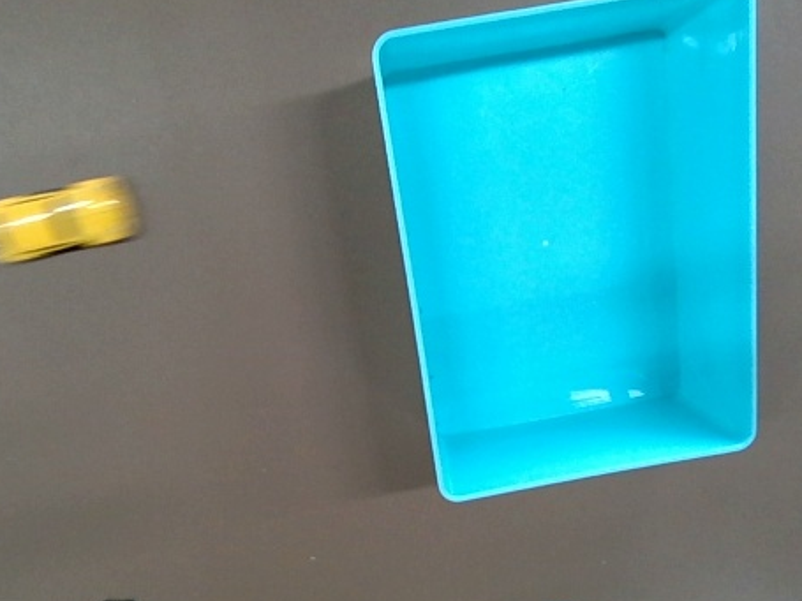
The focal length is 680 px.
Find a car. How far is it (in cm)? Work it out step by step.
Pixel: (53, 222)
Endpoints: (44, 192), (58, 253)
Apparent size = √((58 − 44)² + (253 − 192)²) = 63 px
True size ≈ 4.6 cm
Distance from the camera = focal length × true size / apparent size = 680 × 4.6 / 63 = 49.7 cm
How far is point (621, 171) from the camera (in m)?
0.54
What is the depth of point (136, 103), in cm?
50.6
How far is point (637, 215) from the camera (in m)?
0.55
